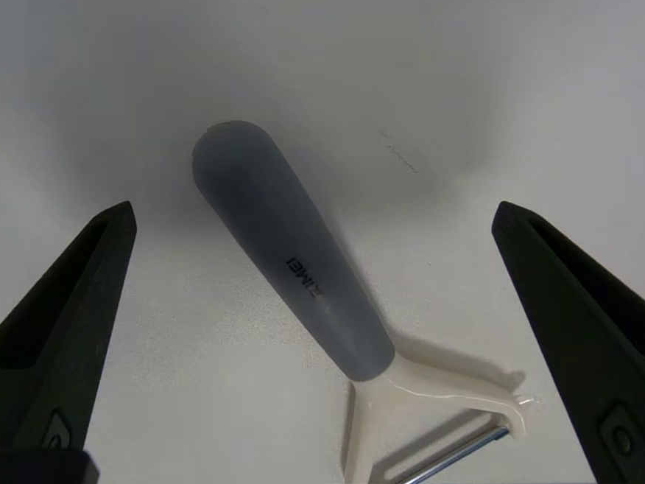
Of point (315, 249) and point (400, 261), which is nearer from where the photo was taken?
point (315, 249)

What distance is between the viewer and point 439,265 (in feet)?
0.52

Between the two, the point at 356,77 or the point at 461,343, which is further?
the point at 461,343

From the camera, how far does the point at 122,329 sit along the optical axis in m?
0.15

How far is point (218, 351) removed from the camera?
153 millimetres

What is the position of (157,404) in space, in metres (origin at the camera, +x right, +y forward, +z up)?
(-0.055, 0.155, -0.054)

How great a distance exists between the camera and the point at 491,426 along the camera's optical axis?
0.18 metres

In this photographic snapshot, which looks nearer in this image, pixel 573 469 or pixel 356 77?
pixel 356 77

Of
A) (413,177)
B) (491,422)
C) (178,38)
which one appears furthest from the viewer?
(491,422)

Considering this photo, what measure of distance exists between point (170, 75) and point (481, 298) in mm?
121

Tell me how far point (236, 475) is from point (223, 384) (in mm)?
38

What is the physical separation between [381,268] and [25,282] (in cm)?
11.0

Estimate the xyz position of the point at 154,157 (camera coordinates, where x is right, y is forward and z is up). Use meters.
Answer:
(-0.048, 0.133, 0.024)

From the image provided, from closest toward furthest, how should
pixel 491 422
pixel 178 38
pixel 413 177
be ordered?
pixel 178 38 < pixel 413 177 < pixel 491 422

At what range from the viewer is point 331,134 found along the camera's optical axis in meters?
0.14

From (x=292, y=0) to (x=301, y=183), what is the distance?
0.05 m

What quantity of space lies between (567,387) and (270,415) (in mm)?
99

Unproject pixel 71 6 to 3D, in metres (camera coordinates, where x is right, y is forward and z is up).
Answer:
(-0.066, 0.119, 0.062)

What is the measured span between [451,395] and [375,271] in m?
0.05

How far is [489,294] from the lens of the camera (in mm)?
164

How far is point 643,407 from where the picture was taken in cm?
7.5

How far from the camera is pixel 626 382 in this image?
0.257 feet

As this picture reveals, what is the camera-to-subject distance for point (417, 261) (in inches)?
6.15
